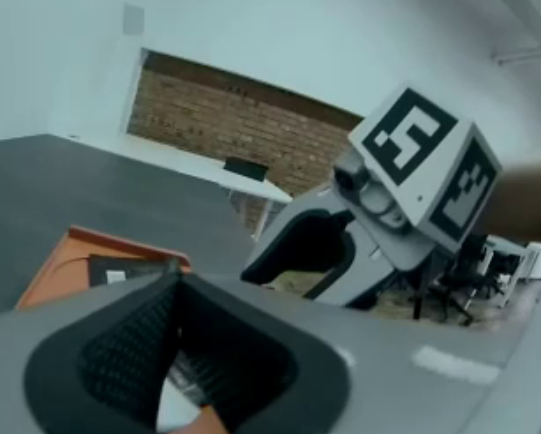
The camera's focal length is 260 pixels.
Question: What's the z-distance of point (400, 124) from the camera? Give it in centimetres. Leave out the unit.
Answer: 17.1

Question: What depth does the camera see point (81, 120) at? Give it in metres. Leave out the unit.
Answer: 1.112

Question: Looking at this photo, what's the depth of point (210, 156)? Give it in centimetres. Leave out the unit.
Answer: 190.3

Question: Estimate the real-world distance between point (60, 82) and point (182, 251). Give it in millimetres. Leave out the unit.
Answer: 939

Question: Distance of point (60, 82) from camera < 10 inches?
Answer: no

